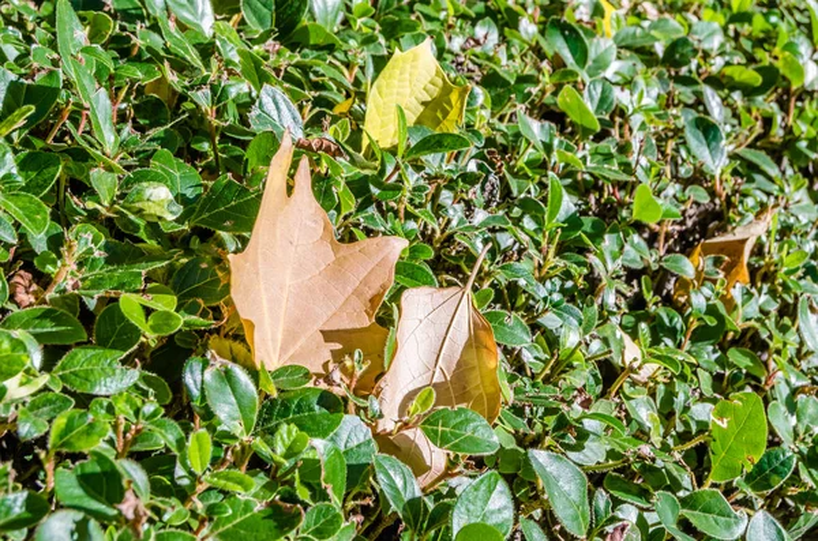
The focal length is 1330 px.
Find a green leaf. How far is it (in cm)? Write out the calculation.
Pixel: (736, 435)
Endpoints: (724, 480), (749, 393)
Span in the image = √((749 - 724)² + (480 - 393)²) = 91 px
Physical span ≈ 5.2 cm
Distance from the camera = focal length · physical span / span in the image = 1330 · 5.2 / 91 = 76.0 cm
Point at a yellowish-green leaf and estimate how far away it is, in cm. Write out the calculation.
Pixel: (413, 96)
Endpoints: (364, 121), (447, 79)
Span in the image = √((447 - 364)² + (121 - 79)²) = 93 px
Physical span ≈ 5.9 cm
Distance from the camera = focal length · physical span / span in the image = 1330 · 5.9 / 93 = 84.4 cm
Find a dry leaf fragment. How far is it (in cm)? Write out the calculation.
Pixel: (304, 275)
Endpoints: (288, 134), (312, 371)
Span in the image = √((312 - 288)² + (371 - 134)²) = 238 px
Physical span ≈ 12.4 cm
Distance from the camera = focal length · physical span / span in the image = 1330 · 12.4 / 238 = 69.3 cm
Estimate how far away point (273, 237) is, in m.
0.677
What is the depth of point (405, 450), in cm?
68.4
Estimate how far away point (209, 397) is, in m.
0.622
